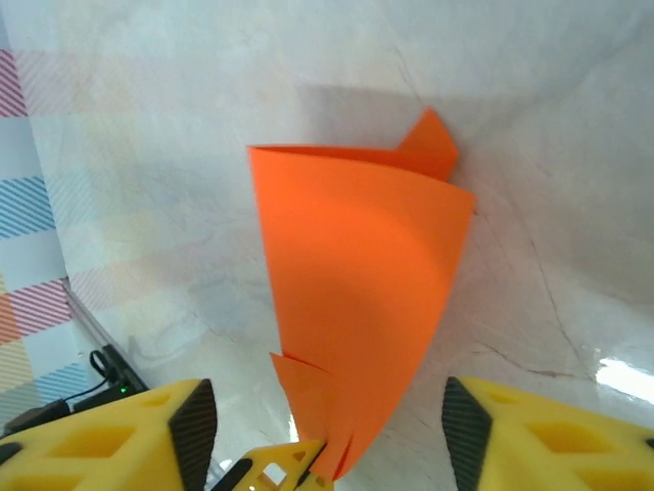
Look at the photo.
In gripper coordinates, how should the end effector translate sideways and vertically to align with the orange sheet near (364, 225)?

0.012m right / 0.021m up

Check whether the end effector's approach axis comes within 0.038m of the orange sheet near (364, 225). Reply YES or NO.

YES

